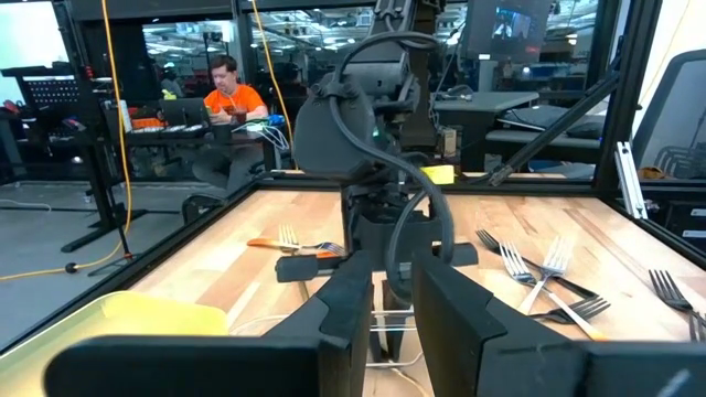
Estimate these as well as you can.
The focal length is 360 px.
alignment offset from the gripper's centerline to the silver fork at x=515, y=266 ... right: 19.3 cm and down: 17.7 cm
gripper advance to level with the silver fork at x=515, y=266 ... 30.5 cm
